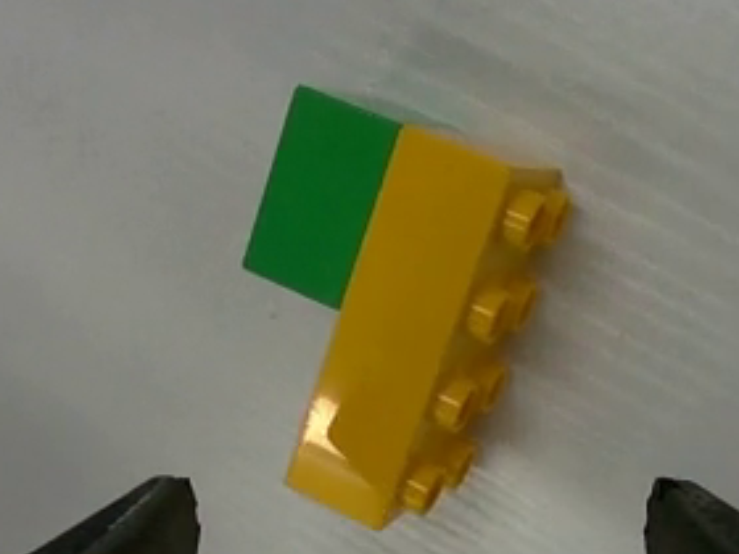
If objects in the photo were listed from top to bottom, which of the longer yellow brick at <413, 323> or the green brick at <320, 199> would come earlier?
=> the green brick
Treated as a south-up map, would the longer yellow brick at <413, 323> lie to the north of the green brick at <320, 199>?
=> yes
